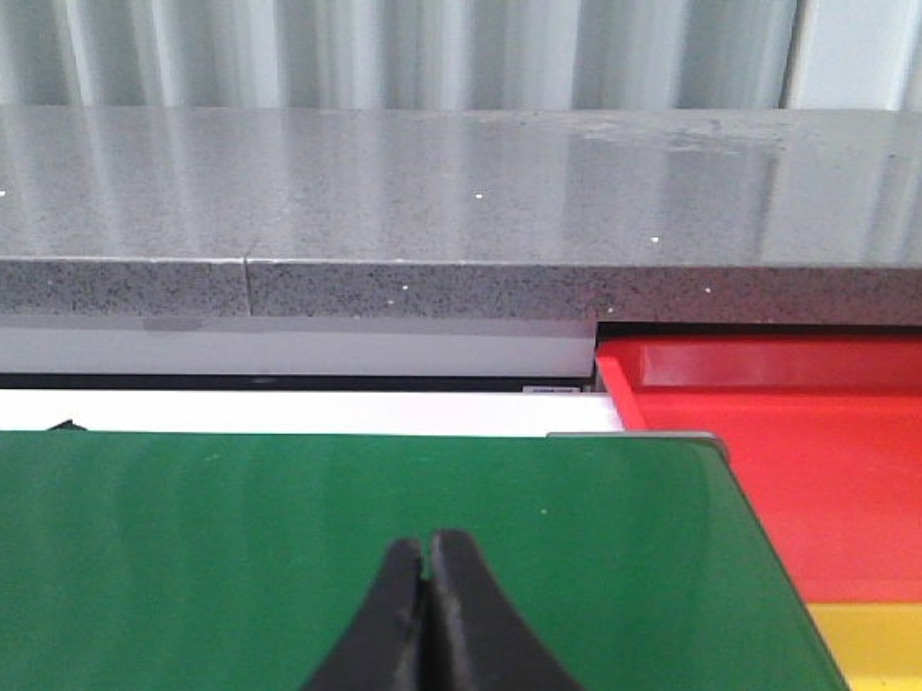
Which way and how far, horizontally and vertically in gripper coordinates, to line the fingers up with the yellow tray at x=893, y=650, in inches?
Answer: 7.2 to the right, 5.7 down
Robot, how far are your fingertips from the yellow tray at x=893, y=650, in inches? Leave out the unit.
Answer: 11.4
